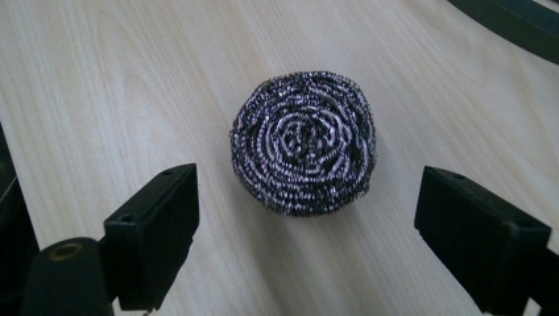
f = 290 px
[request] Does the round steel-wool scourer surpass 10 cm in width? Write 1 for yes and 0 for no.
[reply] 0
